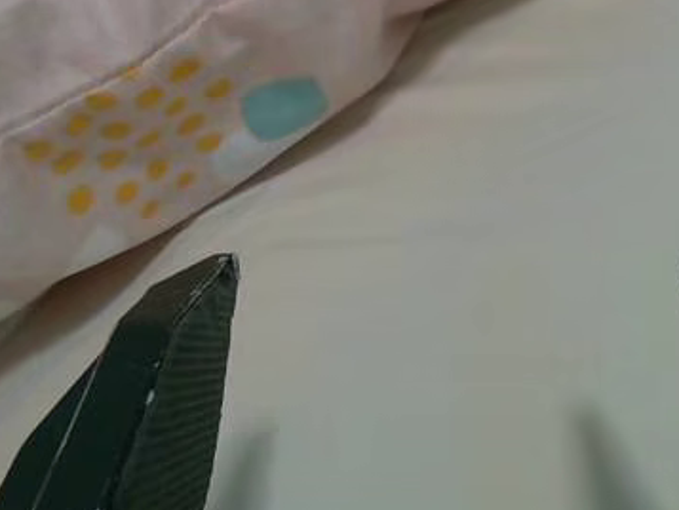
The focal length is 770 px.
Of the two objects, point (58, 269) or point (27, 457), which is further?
point (58, 269)

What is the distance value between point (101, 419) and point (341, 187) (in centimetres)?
17.1

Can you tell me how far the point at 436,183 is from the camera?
9.08 inches

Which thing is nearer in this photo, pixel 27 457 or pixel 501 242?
pixel 27 457

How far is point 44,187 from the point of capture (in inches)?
7.71

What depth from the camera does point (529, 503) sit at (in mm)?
164

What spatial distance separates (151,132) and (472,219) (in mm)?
90

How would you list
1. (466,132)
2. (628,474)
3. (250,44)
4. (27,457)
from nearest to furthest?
(27,457), (628,474), (250,44), (466,132)

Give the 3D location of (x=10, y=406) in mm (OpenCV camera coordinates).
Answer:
(-87, 40, 221)

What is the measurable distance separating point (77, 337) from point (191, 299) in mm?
150

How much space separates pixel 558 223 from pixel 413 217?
41 millimetres

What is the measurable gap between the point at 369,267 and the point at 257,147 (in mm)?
56

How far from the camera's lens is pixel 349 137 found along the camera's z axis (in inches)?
10.18

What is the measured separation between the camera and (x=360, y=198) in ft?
0.776

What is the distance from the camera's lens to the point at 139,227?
23.3 cm

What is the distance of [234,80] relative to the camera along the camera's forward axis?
0.703 feet

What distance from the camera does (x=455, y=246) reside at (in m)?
0.212

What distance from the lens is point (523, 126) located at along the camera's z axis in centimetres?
23.8

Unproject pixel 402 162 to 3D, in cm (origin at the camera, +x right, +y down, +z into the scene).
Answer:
(2.0, -2.9, 24.2)

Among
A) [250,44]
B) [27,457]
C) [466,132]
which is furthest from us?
[466,132]

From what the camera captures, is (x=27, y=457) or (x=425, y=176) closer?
(x=27, y=457)

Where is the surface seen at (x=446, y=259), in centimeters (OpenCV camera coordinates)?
(2.9, 0.1, 21.0)

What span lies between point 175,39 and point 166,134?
0.031 metres
